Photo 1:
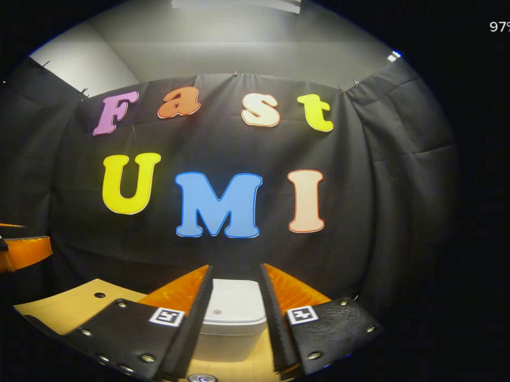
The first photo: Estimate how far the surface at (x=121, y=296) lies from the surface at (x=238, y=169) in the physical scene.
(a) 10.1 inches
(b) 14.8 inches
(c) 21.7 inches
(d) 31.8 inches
d
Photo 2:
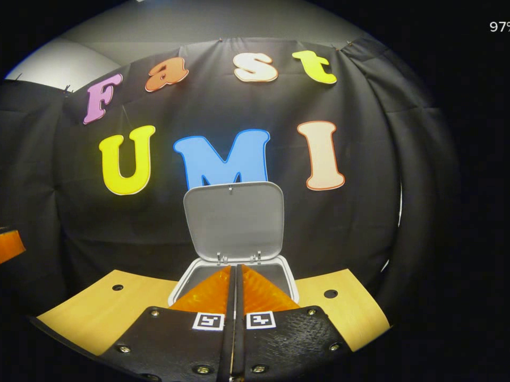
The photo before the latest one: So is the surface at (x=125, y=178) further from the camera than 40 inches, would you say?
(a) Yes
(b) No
b
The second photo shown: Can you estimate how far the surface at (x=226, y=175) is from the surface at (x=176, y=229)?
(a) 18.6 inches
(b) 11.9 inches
b
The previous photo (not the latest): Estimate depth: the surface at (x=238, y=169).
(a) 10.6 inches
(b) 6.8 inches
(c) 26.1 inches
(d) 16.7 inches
c
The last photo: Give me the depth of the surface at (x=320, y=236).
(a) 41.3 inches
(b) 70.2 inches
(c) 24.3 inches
c
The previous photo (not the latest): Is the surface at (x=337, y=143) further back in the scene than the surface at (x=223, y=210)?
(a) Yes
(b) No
a
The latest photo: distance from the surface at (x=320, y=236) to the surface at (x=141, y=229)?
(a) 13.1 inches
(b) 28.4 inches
b
